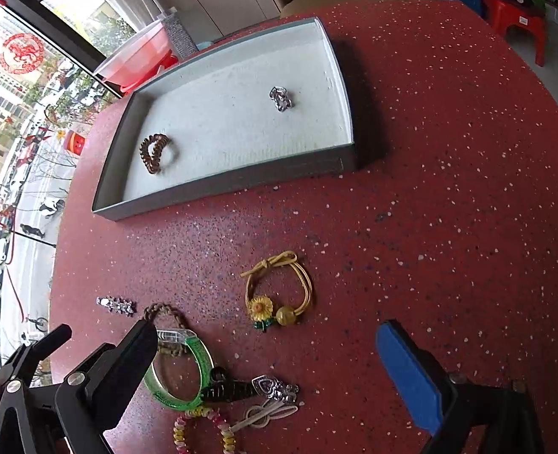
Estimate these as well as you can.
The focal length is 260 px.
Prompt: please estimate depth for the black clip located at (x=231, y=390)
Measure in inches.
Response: 6.1 inches.

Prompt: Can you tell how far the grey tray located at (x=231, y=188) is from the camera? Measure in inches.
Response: 8.6 inches.

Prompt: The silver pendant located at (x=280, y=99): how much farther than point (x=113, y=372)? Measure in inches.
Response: 6.7 inches.

